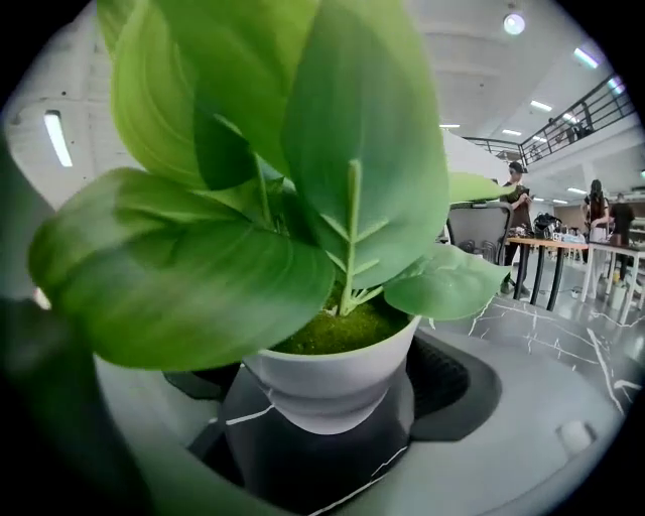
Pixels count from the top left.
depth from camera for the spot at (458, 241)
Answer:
94.7 cm.
